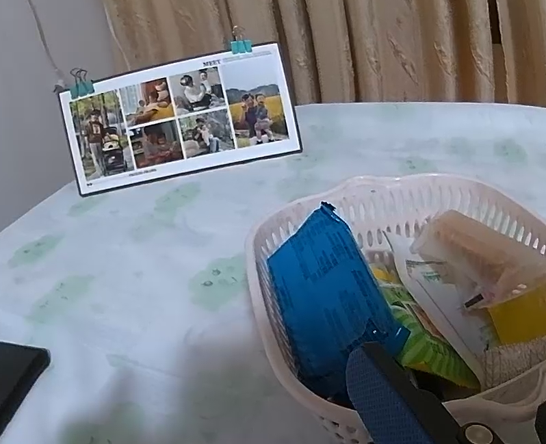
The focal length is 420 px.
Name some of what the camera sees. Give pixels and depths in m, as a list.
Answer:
- photo card [180, 116]: 0.495 m
- blue packet [323, 296]: 0.189 m
- white perforated basket [508, 205]: 0.225 m
- green packet [432, 344]: 0.175 m
- yellow jelly cup [521, 311]: 0.168 m

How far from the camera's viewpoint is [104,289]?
314mm

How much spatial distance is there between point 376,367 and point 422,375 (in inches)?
3.15

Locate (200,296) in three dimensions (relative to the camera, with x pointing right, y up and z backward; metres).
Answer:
(-0.051, -0.054, -0.298)

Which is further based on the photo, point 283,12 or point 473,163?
point 283,12

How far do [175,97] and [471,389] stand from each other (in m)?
0.450

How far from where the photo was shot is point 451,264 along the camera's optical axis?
206 millimetres

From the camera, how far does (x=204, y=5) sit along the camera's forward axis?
0.937 meters

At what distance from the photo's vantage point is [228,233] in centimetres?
37.4

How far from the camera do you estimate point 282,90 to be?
0.506m

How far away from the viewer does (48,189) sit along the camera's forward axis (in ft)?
3.193

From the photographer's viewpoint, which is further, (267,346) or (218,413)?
(218,413)

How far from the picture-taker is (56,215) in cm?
45.2

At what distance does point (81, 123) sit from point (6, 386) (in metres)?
0.361

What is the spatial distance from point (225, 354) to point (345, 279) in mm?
100

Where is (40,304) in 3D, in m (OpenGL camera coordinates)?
(-0.187, -0.070, -0.300)

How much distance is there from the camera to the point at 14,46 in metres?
0.828

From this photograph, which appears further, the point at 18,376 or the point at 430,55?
the point at 430,55
